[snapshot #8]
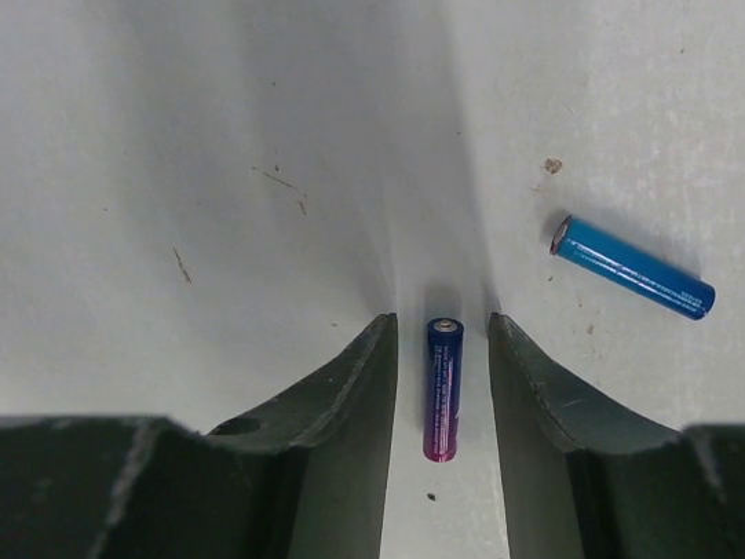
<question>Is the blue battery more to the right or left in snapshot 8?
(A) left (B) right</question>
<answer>B</answer>
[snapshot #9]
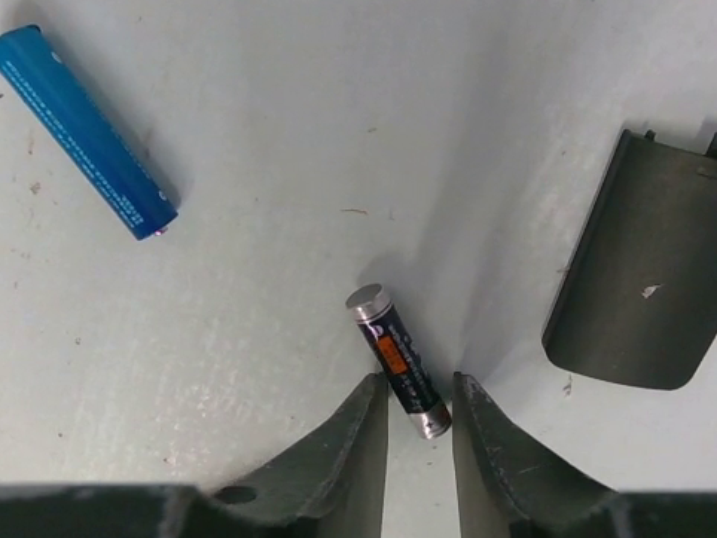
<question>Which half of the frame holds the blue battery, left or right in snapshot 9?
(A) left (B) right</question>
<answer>A</answer>
